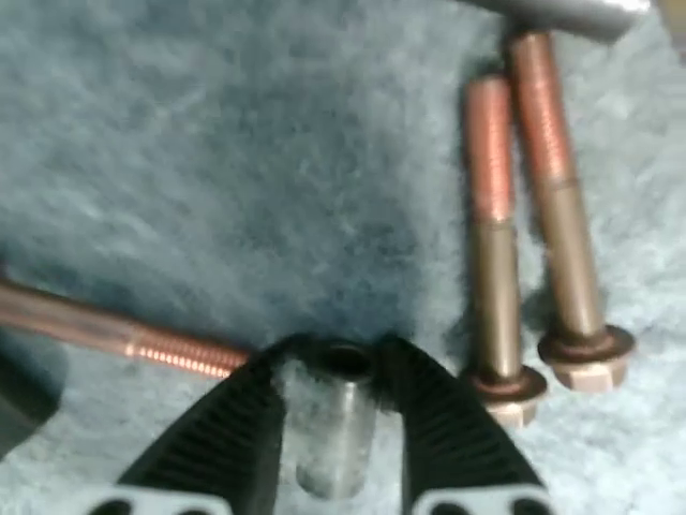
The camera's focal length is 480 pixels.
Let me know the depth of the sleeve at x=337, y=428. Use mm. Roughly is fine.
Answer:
104
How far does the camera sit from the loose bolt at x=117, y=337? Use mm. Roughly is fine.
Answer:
109
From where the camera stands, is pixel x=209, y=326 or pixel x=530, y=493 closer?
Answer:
pixel x=530, y=493
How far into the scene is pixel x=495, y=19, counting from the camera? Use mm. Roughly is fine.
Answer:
96
